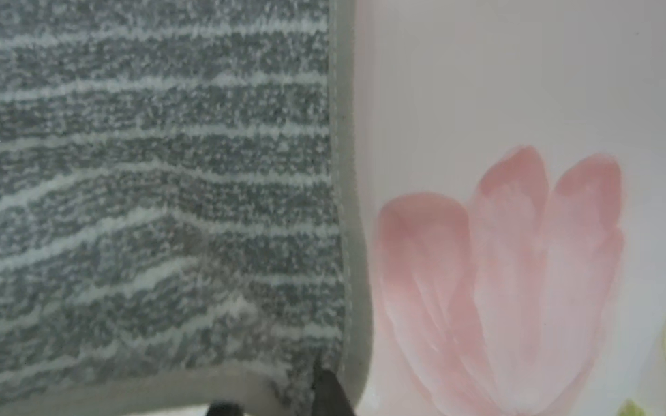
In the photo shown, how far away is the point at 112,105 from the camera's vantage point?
11.0 cm

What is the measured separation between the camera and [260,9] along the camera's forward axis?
0.120m

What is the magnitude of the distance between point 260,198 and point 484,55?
0.088 m

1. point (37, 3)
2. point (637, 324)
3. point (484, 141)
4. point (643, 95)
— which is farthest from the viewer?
point (637, 324)

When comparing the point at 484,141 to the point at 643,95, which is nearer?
the point at 484,141

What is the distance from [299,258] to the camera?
15.1 cm

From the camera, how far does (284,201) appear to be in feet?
0.460

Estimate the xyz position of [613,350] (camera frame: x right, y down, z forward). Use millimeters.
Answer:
(109, 50, 207)

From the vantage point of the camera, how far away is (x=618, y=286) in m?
0.201

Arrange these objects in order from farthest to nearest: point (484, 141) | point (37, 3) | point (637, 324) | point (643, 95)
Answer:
1. point (637, 324)
2. point (643, 95)
3. point (484, 141)
4. point (37, 3)

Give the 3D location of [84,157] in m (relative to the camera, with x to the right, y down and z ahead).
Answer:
(-0.065, -0.012, 0.112)

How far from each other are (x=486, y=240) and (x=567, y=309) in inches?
1.85

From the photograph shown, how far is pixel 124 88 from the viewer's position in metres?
0.110

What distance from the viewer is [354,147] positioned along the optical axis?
14.6cm

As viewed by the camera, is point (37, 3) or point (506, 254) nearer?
point (37, 3)

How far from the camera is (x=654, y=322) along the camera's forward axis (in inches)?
8.37

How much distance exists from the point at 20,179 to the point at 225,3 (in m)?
0.068

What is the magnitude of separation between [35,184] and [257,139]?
60 millimetres

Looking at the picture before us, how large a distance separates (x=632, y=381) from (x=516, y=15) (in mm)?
149

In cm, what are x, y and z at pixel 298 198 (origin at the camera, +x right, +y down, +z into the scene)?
(-1.1, -0.3, 14.2)

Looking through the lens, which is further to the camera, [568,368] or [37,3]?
[568,368]

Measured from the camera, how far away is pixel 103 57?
4.19 inches

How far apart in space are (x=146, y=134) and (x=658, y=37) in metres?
0.188
